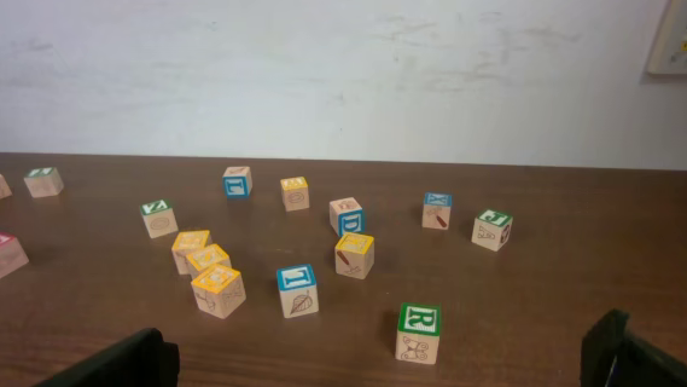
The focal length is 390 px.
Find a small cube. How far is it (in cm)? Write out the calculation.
Pixel: (492, 229)
Opposite edges: (487, 246), (496, 212)
Size in the image = √((496 - 487)² + (246 - 212)²) = 35 px
True size ≈ 3.7 cm
Depth = focal length · true size / size in the image = 390 · 3.7 / 35 = 41.2 cm
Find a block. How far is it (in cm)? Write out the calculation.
Pixel: (419, 323)
Opposite edges: (415, 361), (421, 305)
Size in the image = √((421 - 415)² + (361 - 305)²) = 56 px
True size ≈ 4.1 cm
Depth = focal length · true size / size in the image = 390 · 4.1 / 56 = 28.6 cm
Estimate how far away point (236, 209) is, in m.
0.495
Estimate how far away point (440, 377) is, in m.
0.282
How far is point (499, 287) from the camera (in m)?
0.365
